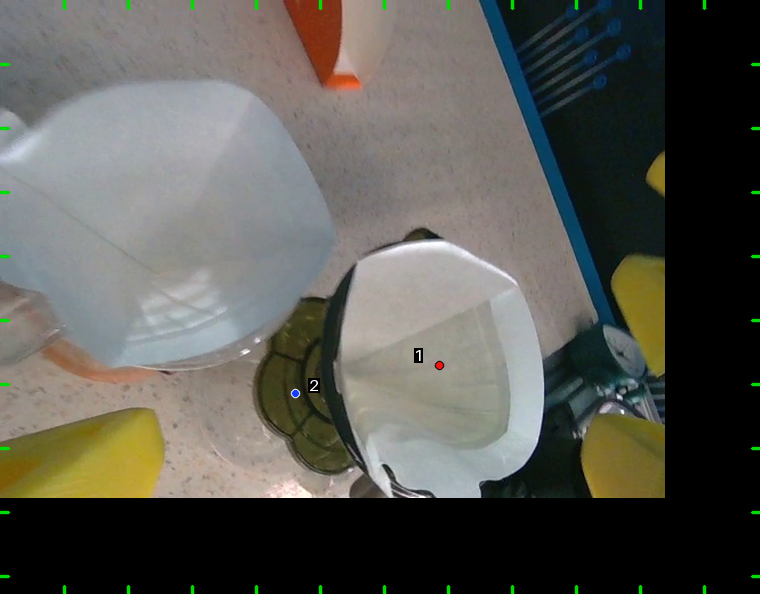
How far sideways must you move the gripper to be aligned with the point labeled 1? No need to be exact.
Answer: About 3 centimeters to the right.
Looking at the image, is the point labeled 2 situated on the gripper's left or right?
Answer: Left, as far as I can tell.
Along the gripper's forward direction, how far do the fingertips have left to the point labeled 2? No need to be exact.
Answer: Estimated 10 centimeters.
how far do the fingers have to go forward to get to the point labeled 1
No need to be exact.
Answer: It's 10 centimeters.
